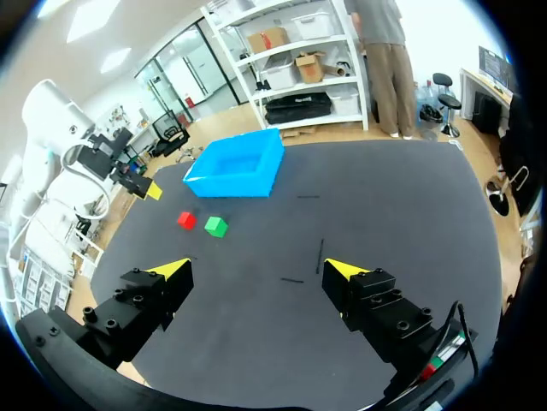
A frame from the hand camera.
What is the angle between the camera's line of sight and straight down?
approx. 43°
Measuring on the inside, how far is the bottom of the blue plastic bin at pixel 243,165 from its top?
approx. 70 mm
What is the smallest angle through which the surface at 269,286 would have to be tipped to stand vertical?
approx. 90°
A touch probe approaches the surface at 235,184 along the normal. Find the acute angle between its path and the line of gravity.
approx. 87°
